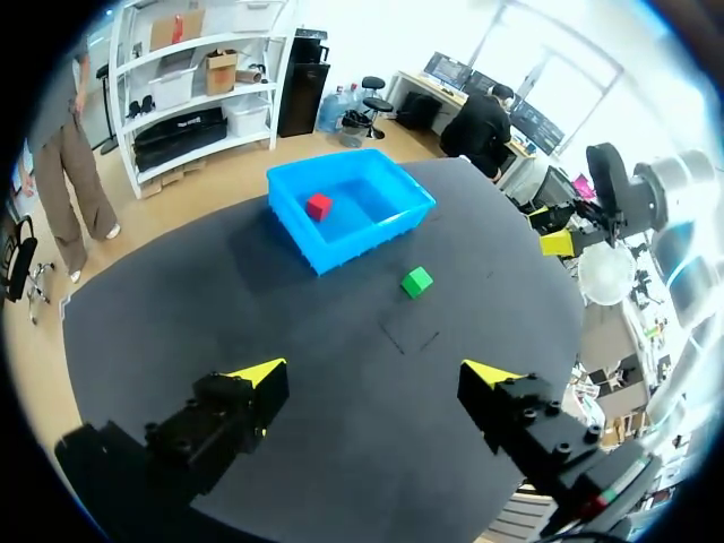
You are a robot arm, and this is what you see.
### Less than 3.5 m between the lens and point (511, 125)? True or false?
True

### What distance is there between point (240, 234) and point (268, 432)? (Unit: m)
About 0.271 m

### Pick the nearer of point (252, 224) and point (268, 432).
Point (268, 432)

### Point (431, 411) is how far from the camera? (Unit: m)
About 0.268 m

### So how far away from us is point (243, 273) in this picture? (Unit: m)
About 0.285 m

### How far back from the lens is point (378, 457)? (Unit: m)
About 0.220 m

